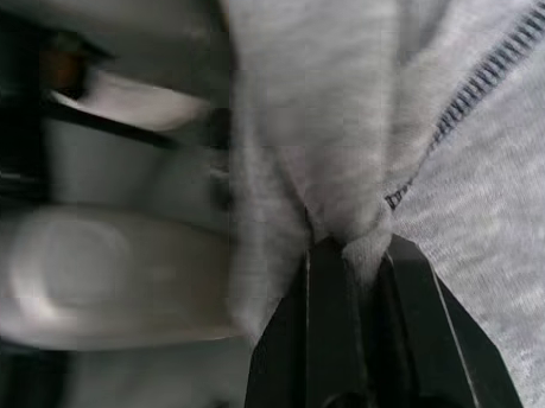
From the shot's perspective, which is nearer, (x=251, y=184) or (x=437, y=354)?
(x=437, y=354)

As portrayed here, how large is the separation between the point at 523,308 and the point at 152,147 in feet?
2.535

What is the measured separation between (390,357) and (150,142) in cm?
78.8

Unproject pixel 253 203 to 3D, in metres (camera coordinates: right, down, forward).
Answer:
(-0.004, 0.000, 0.093)

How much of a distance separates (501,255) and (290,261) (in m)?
0.043

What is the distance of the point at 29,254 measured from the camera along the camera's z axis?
11.50 inches

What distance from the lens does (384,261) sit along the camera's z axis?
0.253 ft

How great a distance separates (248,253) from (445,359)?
0.044 m

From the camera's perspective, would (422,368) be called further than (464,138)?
No

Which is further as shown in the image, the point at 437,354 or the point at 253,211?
the point at 253,211

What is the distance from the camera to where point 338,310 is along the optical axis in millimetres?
69

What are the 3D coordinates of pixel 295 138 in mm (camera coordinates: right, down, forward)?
(4, -12, 86)

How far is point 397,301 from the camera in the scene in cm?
7.1

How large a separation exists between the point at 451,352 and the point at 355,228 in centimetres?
2.7

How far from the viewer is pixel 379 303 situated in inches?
2.98

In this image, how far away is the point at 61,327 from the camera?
0.966 feet

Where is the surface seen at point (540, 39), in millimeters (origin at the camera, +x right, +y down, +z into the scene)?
(53, -32, 88)

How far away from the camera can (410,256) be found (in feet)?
0.251

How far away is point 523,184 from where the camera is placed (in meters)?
0.090

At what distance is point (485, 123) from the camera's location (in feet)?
0.300
